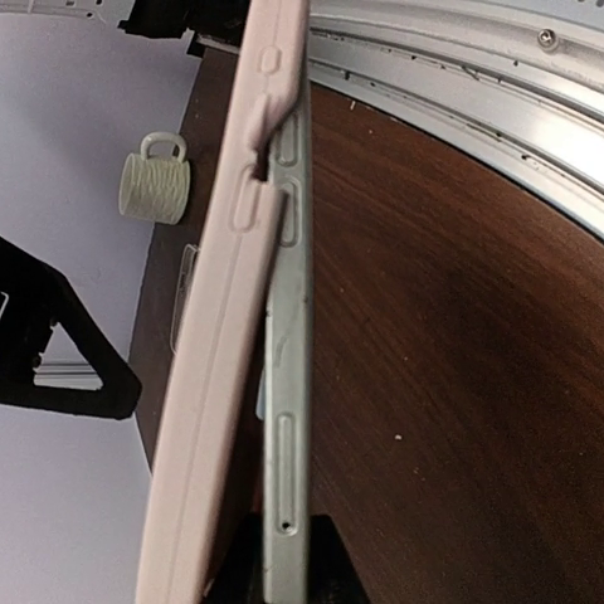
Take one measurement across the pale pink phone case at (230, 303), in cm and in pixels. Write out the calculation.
Actual size ≈ 1.1 cm
Edge pixels: (191, 295), (261, 310)
Size in the image = √((261 − 191)² + (310 − 295)²) = 72 px
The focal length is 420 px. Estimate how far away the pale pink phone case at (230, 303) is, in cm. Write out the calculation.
Depth = focal length × actual size / size in the image = 420 × 1.1 / 72 = 6.4 cm
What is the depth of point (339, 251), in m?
0.294
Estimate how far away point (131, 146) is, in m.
0.658
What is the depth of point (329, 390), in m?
0.300
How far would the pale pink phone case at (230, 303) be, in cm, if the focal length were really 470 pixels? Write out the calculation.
Depth = focal length × actual size / size in the image = 470 × 1.1 / 72 = 7.2 cm
